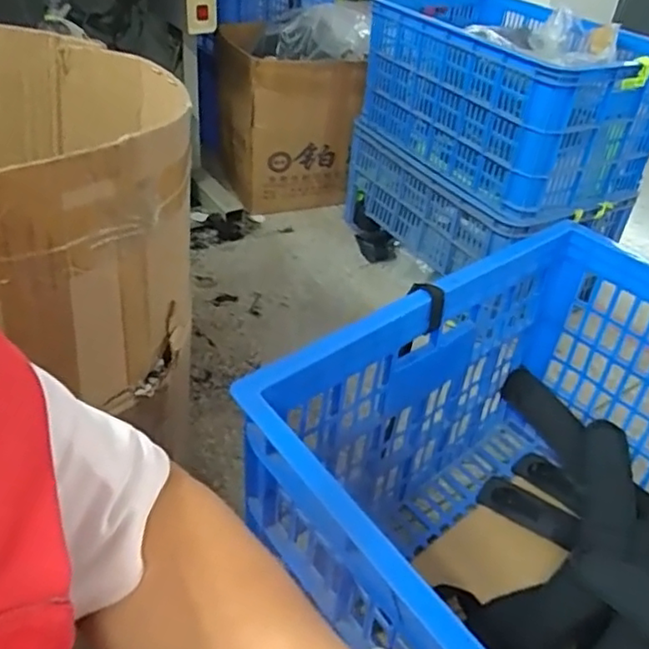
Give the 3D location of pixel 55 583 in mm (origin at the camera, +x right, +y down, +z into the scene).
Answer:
(-94, 89, 233)

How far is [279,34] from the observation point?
58.54 inches

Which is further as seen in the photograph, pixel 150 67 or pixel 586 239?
pixel 586 239

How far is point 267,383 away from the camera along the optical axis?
623 millimetres

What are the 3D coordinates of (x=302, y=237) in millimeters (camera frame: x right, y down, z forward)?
(-57, -230, 1575)

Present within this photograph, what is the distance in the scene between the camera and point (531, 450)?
1107 mm

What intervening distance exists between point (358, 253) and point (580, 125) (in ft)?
2.076

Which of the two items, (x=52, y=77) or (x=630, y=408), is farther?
(x=630, y=408)

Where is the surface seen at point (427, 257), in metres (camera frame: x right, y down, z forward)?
(0.234, -0.156, 1.379)

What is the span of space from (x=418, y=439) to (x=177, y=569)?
2.146 ft

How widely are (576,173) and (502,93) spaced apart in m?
0.216

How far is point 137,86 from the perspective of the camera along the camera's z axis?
2.653 feet

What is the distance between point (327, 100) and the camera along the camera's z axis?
144.9 centimetres

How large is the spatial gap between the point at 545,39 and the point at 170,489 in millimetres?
1189

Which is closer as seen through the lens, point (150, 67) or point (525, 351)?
point (150, 67)

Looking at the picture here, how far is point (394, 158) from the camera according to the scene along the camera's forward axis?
4.560 ft

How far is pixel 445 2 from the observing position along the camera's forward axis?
4.590 ft

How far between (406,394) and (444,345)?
81 millimetres

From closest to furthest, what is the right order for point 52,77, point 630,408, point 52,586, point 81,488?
point 52,586 < point 81,488 < point 52,77 < point 630,408

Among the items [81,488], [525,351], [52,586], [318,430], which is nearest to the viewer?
[52,586]

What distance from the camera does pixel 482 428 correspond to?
3.562 feet

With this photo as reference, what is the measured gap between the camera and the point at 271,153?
5.045 ft

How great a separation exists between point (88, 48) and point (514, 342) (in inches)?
31.03
